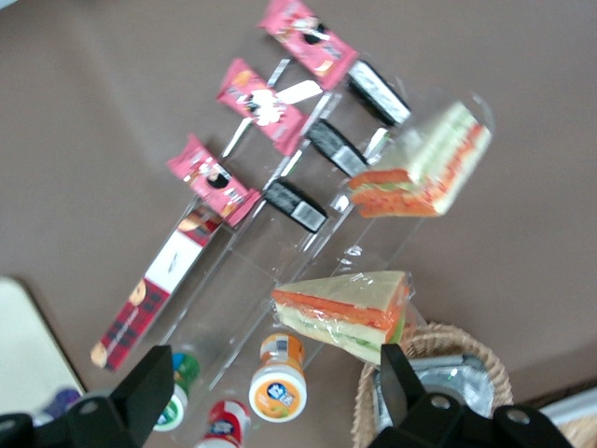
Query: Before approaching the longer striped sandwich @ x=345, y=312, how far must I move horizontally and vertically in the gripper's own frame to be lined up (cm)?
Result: Right 4.8 centimetres / down 5.0 centimetres
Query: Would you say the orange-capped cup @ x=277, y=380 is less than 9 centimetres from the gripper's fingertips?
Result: No
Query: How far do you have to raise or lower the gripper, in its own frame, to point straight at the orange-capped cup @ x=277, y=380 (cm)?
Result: Down 11.7 centimetres
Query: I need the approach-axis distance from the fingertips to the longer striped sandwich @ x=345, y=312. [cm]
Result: About 17.1 centimetres
